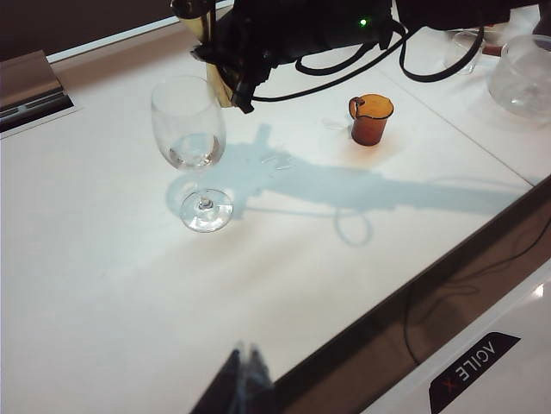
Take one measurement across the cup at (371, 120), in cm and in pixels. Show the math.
Real size ≈ 8.0 cm
Opposite edges: (371, 94), (371, 145)
Size in the image = 145 − 94 = 51 px
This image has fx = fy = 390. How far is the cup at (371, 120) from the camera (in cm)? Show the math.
Depth = focal length × real size ÷ size in the image = 390 × 8.0 ÷ 51 = 61.2 cm
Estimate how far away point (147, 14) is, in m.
0.77
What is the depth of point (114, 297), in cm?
48.3
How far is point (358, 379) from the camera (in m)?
0.81
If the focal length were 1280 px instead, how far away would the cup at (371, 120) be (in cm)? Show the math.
Depth = focal length × real size ÷ size in the image = 1280 × 8.0 ÷ 51 = 200.8 cm
